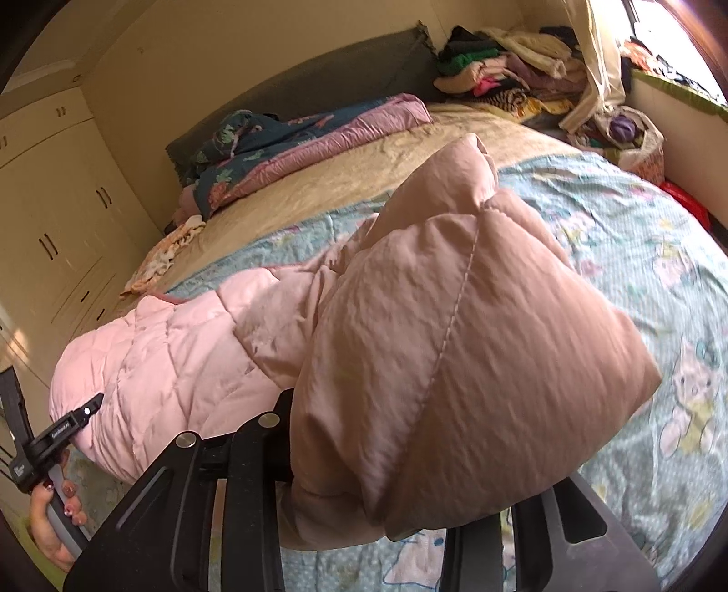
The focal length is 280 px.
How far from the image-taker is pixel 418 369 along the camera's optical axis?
57 millimetres

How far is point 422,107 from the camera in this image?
999 millimetres

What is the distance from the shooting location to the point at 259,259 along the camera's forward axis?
0.559m

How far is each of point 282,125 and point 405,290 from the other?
5.140ft

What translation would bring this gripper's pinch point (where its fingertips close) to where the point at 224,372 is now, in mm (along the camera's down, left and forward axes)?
(6, 80, 15)

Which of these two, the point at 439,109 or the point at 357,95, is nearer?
the point at 439,109

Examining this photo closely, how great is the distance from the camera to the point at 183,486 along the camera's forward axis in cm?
4.9

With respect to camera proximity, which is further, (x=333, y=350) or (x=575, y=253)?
(x=575, y=253)

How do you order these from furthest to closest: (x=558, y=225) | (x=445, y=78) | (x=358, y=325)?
(x=445, y=78), (x=558, y=225), (x=358, y=325)

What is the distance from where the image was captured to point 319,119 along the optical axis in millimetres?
1171

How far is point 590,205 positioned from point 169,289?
3.314 ft

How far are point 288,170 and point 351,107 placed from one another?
451 millimetres

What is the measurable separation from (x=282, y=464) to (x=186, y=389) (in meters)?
0.123

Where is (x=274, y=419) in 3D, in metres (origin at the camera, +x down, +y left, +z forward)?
(0.037, 0.027, 0.077)

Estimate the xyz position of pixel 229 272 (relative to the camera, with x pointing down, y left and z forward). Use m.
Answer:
(-0.058, 0.290, 0.564)

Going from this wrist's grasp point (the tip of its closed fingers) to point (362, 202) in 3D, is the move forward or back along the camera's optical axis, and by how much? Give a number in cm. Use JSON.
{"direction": "forward", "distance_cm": 43.9}

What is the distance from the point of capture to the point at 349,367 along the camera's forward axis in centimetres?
6.4

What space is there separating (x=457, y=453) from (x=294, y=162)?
1261 mm

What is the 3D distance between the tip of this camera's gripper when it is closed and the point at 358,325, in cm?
6.9

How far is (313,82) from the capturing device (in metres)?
1.447

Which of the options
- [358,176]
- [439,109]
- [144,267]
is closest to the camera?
[358,176]

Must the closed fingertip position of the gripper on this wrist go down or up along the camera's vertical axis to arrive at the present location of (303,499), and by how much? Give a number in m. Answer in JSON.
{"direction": "down", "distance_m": 0.018}

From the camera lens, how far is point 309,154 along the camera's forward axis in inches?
42.58

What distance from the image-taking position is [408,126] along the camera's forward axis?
3.283 ft

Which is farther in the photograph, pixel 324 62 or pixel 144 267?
pixel 324 62

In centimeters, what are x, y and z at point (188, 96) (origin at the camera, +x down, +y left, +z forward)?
(-165.1, 141.2, 148.8)

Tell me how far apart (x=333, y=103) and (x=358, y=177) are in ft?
4.068
